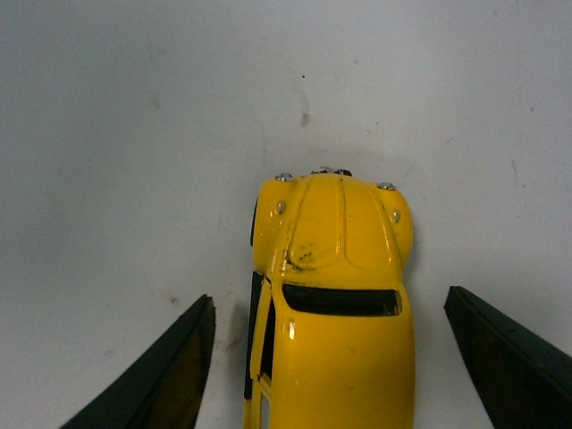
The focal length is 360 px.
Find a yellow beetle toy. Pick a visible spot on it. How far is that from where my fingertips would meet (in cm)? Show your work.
Where the fingertips would meet: at (314, 298), depth ~ 10.0 cm
Yellow beetle toy: at (334, 268), depth ~ 9.4 cm
Forward = object depth - fingertip depth = 9.4 - 10.0 = -0.6 cm
Right of the fingertips ~ 0.5 cm
Down from the fingertips ~ -0.9 cm
Distance = sqrt(forward**2 + right**2 + down**2) = sqrt((-0.6)**2 + 0.5**2 + (-0.9)**2) = 1.2 cm
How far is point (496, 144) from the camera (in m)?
0.148
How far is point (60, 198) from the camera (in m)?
0.125
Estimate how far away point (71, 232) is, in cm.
12.4
